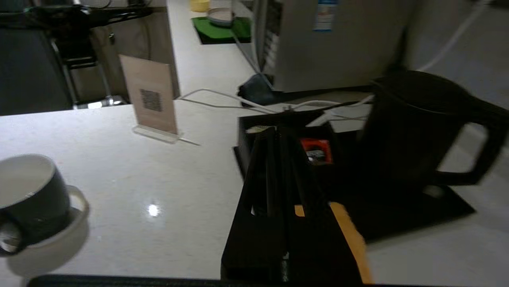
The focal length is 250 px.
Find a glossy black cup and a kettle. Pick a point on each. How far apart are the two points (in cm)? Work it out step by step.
Glossy black cup: at (34, 196), depth ≈ 28.9 cm
Kettle: at (423, 109), depth ≈ 30.3 cm
Gap across the image ≈ 47.0 cm
Depth gap = 30.3 − 28.9 = 1.4 cm
Straight-line distance = √(gap across the image² + depth gap²) = √(47.0² + 1.4²) = 47.0 cm
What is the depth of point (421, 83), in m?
0.340
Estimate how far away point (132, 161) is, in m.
0.458
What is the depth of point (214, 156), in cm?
47.7
